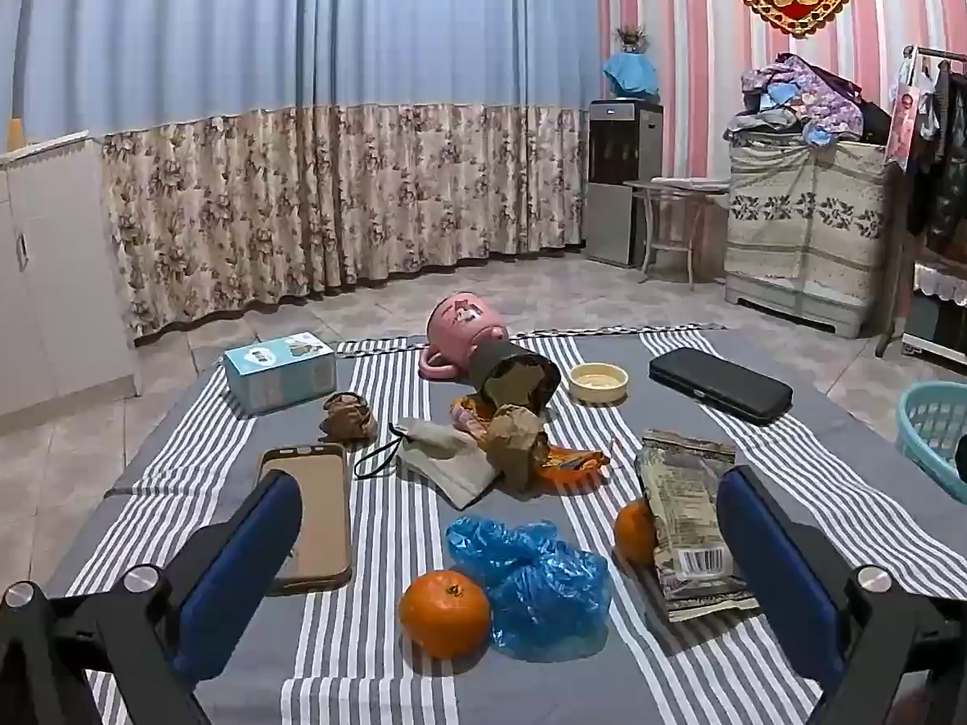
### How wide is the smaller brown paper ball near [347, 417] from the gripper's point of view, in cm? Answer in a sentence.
Measured across, the smaller brown paper ball near [347, 417] comes to 4.6 cm.

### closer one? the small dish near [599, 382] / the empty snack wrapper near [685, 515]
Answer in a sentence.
Of the empty snack wrapper near [685, 515] and the small dish near [599, 382], the one nearer the lens is the empty snack wrapper.

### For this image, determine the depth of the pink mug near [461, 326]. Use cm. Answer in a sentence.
The distance from the camera to the pink mug near [461, 326] is 54.0 cm.

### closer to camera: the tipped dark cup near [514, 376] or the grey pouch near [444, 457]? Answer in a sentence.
Between the tipped dark cup near [514, 376] and the grey pouch near [444, 457], the one more in the foreground is the grey pouch.

